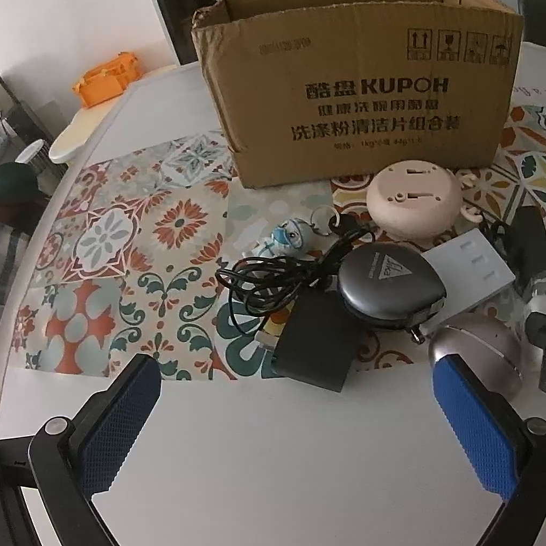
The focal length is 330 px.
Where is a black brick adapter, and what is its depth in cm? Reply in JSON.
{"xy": [314, 346], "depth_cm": 17.5}
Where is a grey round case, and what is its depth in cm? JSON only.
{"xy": [387, 281], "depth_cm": 16.5}
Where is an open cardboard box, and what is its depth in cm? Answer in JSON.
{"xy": [354, 85], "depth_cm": 20.2}
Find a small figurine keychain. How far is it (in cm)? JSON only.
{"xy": [292, 237], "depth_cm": 22.6}
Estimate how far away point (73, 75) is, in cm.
122.9
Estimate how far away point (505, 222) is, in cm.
23.2
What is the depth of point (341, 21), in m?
0.162
